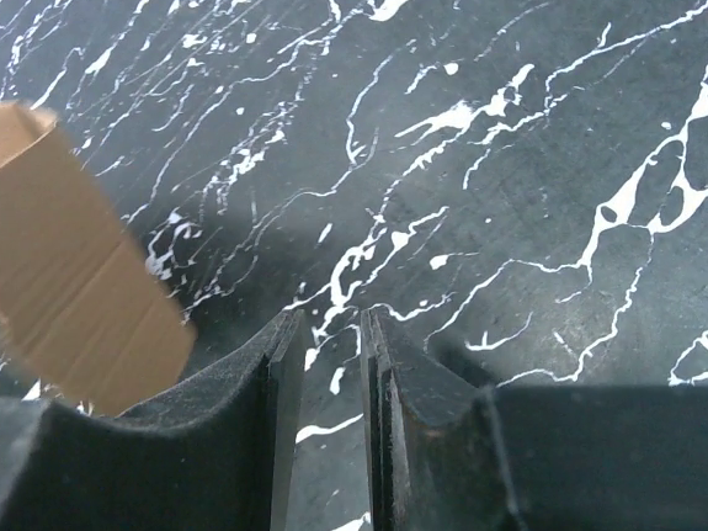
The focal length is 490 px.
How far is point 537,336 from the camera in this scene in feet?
0.582

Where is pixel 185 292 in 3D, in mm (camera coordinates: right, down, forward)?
(-94, 15, 269)

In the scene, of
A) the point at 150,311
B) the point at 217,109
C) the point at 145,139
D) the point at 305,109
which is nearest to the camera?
the point at 150,311

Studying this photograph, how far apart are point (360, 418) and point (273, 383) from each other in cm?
12.1

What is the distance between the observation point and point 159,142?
0.311 m

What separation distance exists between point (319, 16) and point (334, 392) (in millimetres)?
202

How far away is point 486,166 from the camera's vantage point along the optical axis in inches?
7.93

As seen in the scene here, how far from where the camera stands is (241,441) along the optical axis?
7.3cm

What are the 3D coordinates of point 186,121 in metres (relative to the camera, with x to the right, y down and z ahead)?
(-0.105, -0.090, 0.302)

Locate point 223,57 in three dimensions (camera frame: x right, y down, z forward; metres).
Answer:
(-0.081, -0.129, 0.300)

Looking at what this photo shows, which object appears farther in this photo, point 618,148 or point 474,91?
point 474,91

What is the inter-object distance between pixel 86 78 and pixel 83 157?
7.1 cm

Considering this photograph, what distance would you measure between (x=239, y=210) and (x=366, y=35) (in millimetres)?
113

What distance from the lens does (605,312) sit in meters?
0.169

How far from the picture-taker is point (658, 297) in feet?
0.531

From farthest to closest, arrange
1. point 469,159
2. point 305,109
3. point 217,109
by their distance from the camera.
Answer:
point 217,109
point 305,109
point 469,159

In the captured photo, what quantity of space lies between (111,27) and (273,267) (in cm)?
27.1

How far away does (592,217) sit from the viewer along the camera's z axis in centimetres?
17.8

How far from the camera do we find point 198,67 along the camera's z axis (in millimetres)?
309

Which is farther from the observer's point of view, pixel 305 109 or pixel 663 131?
pixel 305 109

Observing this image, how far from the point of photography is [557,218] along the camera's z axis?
183 mm

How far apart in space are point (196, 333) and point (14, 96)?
13.08 inches

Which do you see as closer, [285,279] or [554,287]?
[554,287]
